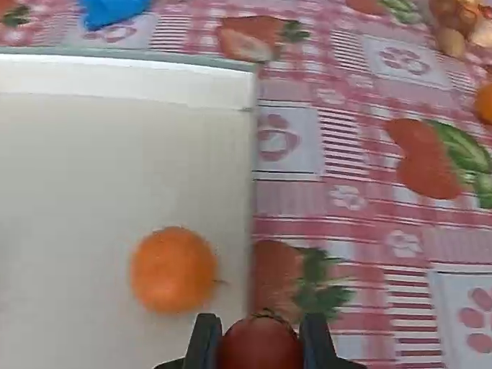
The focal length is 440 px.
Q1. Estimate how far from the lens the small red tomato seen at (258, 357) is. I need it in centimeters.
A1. 10.6 cm

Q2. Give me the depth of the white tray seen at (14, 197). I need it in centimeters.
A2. 21.4 cm

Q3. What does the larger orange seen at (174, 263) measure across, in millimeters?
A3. 35 mm

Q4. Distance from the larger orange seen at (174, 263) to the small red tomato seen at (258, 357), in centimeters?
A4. 7.5 cm

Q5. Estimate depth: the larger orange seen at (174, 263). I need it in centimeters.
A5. 17.2 cm

